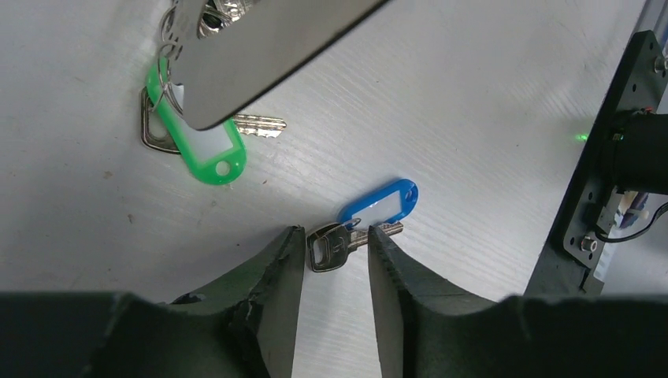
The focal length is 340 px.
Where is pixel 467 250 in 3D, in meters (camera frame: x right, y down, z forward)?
(0.082, 0.038, 0.216)

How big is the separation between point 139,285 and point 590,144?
319 mm

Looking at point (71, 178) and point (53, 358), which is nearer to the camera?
point (53, 358)

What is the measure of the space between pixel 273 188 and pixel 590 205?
265 millimetres

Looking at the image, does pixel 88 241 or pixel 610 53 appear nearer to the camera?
pixel 88 241

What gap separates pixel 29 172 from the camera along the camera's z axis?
4.04 inches

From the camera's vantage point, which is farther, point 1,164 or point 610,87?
point 610,87

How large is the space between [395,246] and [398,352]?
0.045 meters

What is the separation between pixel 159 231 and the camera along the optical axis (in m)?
0.124

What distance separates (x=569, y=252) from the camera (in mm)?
274

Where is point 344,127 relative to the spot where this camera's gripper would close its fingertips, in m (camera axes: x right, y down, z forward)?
(0.004, -0.047, 0.008)

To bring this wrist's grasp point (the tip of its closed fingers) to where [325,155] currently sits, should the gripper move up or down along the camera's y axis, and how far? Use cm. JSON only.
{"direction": "up", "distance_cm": 3.4}

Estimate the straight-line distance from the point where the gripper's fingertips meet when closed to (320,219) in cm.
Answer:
1.2

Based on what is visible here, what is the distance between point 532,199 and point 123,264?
25.1 centimetres

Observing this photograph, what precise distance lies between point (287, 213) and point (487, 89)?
14.3cm

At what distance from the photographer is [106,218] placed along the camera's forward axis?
115 millimetres

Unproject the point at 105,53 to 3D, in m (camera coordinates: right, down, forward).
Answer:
(-0.075, -0.044, 0.108)

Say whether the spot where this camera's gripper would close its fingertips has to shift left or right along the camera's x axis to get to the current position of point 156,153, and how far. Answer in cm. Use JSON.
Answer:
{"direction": "left", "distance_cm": 6.3}

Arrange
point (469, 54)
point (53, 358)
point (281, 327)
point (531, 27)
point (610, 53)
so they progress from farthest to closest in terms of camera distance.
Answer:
point (610, 53) > point (531, 27) > point (469, 54) > point (281, 327) > point (53, 358)

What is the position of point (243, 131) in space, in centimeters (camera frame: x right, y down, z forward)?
(-3.7, -2.3, 13.4)

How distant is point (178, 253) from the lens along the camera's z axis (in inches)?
5.04

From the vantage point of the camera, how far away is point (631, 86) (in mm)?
270

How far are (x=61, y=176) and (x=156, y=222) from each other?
0.032m

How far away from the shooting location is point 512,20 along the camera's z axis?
208 millimetres

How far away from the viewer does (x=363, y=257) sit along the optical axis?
0.579ft

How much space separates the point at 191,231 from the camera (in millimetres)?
129

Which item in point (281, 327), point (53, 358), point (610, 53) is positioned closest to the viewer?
point (53, 358)
